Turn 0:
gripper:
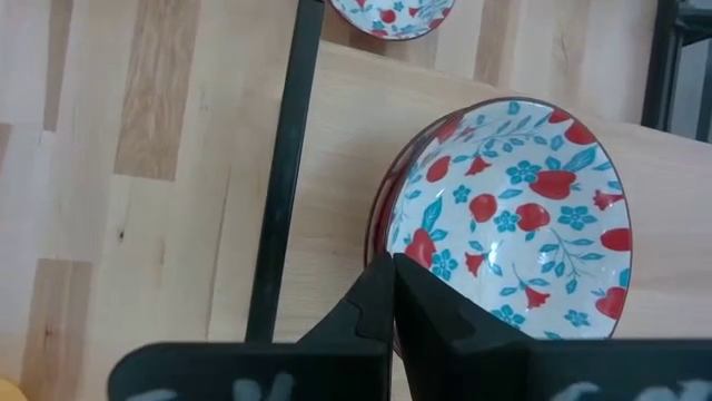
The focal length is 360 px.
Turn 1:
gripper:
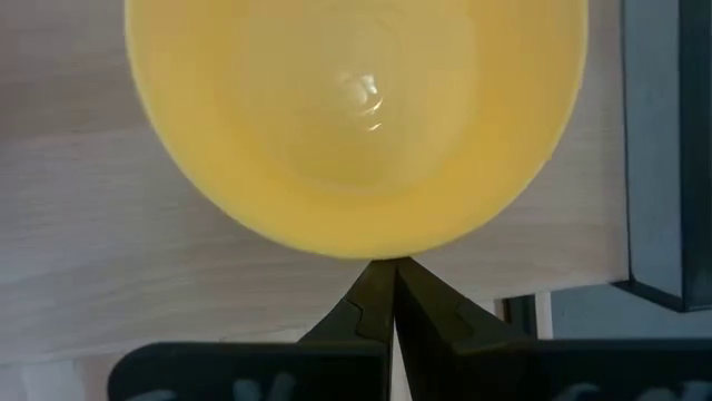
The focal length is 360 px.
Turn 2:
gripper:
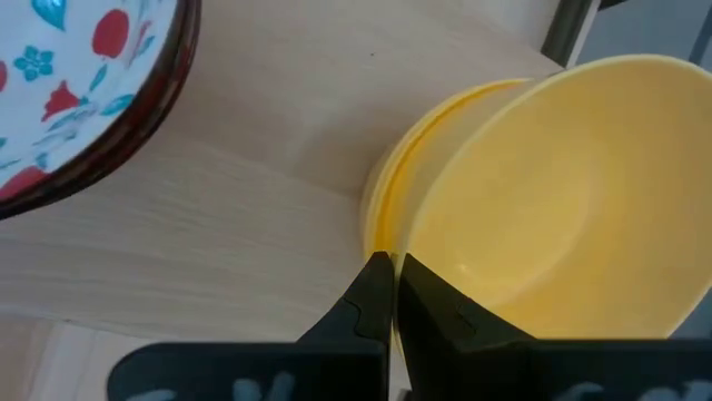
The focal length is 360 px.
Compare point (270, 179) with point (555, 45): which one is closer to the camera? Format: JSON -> {"estimate": "point (270, 179)"}
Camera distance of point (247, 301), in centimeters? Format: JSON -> {"estimate_cm": 17.1}
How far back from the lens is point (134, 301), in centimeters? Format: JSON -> {"estimate_cm": 15.6}
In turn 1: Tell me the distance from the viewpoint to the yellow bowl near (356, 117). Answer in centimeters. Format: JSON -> {"estimate_cm": 14.3}
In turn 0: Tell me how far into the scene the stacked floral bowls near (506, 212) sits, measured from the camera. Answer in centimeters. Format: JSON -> {"estimate_cm": 17.9}
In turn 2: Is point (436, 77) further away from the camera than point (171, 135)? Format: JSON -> {"estimate": true}
